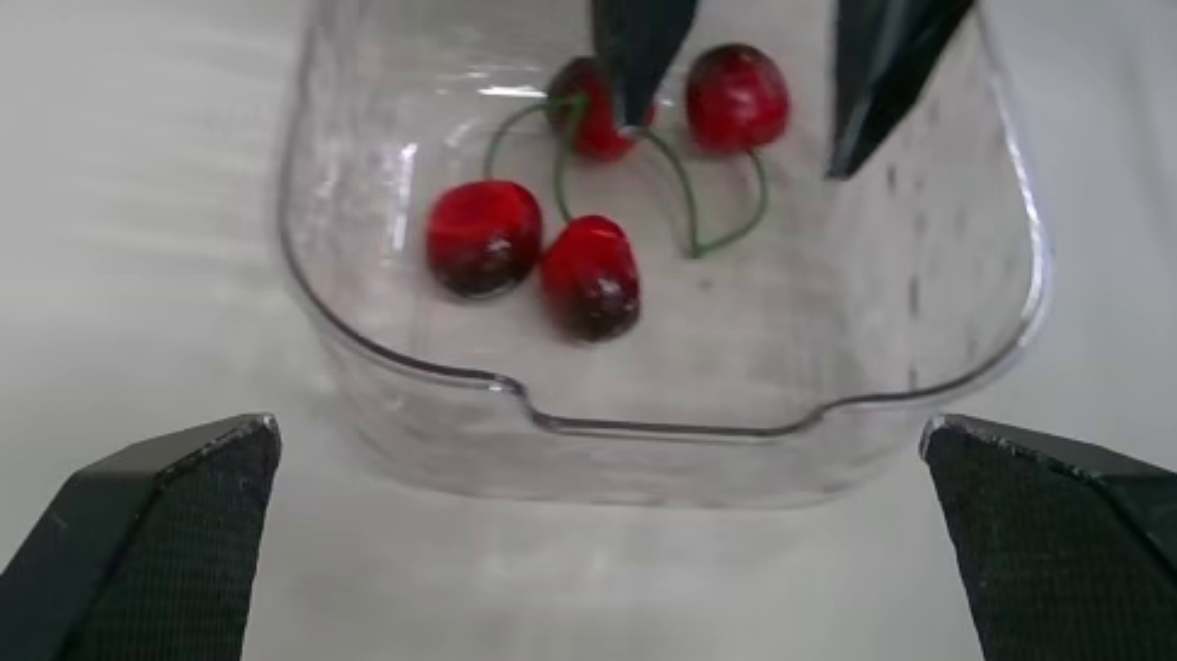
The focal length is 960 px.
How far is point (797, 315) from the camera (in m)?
0.265
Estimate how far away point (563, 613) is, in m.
0.223
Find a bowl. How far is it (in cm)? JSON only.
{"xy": [790, 357], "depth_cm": 25.9}
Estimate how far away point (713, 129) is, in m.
0.273
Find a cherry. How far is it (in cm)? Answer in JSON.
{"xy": [483, 223], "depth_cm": 24.3}
